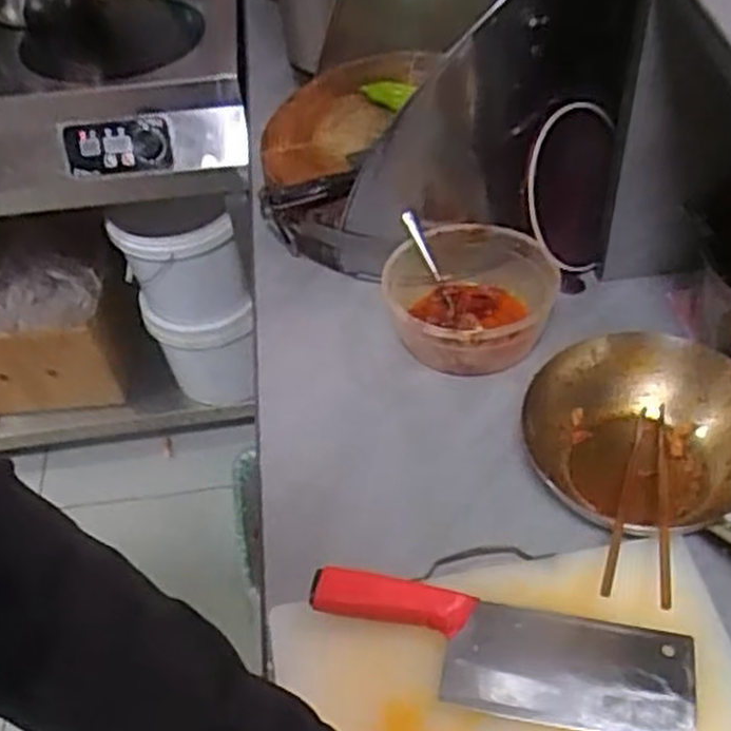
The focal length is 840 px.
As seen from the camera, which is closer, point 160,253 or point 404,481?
point 404,481

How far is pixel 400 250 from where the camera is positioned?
902 mm

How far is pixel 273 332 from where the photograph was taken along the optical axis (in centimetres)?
90.4

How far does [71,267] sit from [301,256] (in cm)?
75.5

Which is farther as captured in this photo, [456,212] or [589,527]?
[456,212]

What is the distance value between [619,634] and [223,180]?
3.072 ft

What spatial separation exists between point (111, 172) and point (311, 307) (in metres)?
0.51

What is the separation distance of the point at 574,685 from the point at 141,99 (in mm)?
1000

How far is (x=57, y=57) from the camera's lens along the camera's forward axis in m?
1.29

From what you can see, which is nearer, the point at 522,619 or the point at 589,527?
the point at 522,619

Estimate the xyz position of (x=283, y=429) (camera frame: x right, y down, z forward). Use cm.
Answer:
(-7.8, 6.5, 82.0)

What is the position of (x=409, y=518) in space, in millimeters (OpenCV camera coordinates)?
(40, 138, 737)

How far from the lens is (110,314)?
64.09 inches

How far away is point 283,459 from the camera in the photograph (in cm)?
78.9

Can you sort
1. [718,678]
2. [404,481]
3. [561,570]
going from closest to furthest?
[718,678] → [561,570] → [404,481]

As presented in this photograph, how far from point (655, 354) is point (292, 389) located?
13.87 inches

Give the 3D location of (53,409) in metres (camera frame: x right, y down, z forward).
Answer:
(-0.588, 0.092, 1.639)

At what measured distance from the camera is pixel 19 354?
1.56 meters

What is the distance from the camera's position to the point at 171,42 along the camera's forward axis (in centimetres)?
138.6

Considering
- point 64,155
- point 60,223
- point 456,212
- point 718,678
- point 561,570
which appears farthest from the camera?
point 60,223

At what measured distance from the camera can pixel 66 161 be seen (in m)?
1.27

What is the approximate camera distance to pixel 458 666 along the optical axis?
0.61 meters

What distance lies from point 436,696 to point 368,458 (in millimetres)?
254
